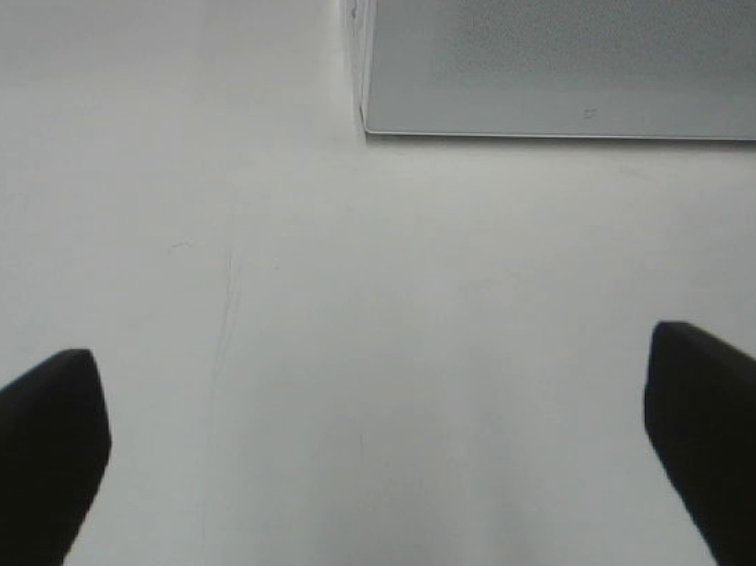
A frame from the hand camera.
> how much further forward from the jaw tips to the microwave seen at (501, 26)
Around 37.0 cm
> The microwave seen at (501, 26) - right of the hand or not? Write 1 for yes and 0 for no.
1
